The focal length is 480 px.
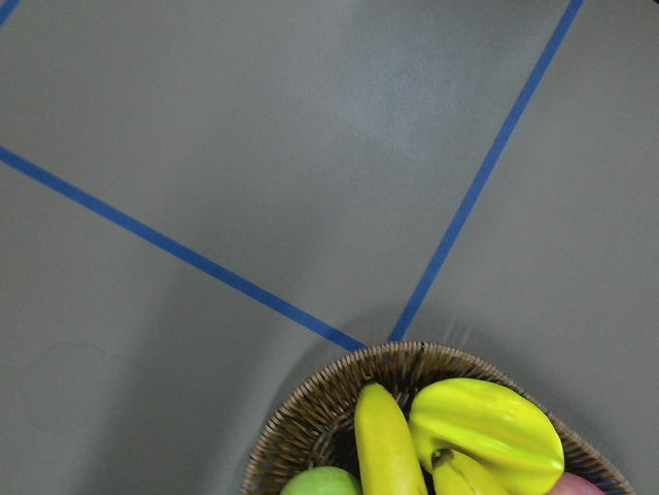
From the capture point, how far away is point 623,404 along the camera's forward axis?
0.39 meters

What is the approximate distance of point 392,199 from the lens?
386 mm

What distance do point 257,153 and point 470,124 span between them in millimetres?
178

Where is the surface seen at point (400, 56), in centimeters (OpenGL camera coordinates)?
(5.9, 15.9, -39.9)

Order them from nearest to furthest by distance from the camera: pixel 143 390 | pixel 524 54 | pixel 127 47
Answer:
pixel 143 390 → pixel 127 47 → pixel 524 54

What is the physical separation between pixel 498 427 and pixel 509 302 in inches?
4.43

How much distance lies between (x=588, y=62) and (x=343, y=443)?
381 millimetres

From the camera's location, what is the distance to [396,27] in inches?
15.79

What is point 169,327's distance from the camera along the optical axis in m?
0.36

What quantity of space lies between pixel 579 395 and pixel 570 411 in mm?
15

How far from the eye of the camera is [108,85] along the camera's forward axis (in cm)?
37.5

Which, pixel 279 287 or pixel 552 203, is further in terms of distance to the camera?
pixel 552 203

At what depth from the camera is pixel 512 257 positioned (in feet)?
1.28

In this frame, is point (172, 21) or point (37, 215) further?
point (172, 21)

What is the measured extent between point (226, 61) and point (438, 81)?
176 mm

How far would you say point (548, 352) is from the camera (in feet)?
1.26

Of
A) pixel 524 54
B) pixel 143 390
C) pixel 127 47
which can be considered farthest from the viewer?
pixel 524 54

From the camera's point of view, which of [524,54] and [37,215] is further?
[524,54]

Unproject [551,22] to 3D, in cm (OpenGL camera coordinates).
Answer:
(19.4, 19.5, -41.4)

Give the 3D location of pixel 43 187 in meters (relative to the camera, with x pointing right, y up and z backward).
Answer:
(-0.219, 0.045, -0.363)

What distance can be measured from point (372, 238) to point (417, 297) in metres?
0.06

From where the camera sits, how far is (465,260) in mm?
386

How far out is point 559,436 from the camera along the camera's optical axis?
0.34 meters
